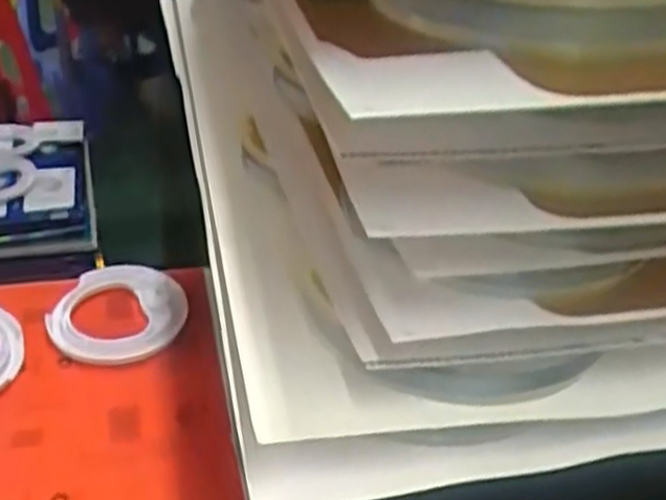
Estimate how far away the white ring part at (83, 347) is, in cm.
80.8
